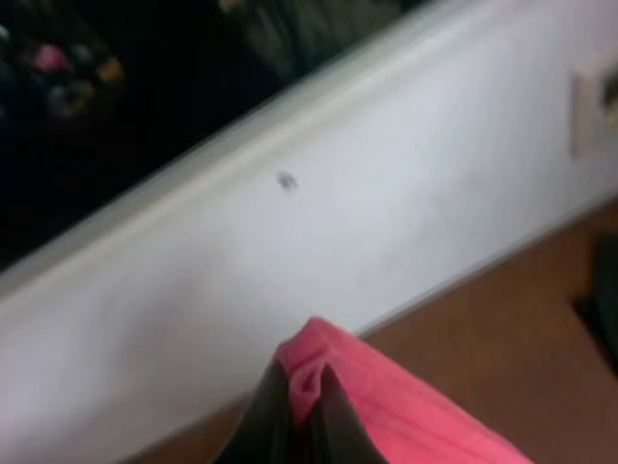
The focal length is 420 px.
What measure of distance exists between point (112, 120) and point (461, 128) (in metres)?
0.401

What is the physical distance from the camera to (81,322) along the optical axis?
1.671 feet

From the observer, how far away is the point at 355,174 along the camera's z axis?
0.500m

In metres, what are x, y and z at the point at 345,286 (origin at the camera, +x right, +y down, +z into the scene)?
(0.054, 0.082, 0.628)

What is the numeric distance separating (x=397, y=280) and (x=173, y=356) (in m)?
0.356

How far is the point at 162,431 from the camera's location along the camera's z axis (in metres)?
0.706

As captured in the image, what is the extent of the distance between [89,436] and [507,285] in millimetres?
696

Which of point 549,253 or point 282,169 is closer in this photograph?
point 282,169

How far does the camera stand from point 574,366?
20.54 inches

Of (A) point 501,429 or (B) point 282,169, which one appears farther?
(A) point 501,429

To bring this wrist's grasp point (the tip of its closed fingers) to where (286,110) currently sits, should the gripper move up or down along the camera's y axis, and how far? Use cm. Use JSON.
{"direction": "up", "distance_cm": 16.2}

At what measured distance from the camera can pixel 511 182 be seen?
0.593m

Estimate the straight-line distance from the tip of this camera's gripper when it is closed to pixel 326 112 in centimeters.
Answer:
37.7

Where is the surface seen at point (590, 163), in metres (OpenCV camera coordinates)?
(0.410, -0.101, 0.615)

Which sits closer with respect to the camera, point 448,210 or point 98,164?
point 98,164

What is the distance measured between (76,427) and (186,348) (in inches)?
9.08

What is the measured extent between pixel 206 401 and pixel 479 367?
0.439 meters

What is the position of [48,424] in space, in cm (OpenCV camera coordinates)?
(-39.1, 28.9, 61.2)

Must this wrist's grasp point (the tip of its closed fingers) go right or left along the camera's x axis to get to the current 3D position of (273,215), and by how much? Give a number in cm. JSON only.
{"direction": "left", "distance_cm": 4.0}

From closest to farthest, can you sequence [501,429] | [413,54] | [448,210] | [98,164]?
[413,54], [98,164], [501,429], [448,210]

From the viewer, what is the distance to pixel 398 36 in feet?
1.397

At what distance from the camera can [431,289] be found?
2.237 feet

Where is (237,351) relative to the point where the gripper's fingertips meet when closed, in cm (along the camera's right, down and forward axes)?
(-10.8, 14.9, 54.9)

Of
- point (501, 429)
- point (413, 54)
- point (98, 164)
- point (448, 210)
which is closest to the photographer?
point (413, 54)

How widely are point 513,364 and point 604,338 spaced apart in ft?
0.364

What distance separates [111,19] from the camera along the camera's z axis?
0.396 m

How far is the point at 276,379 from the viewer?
0.082 metres
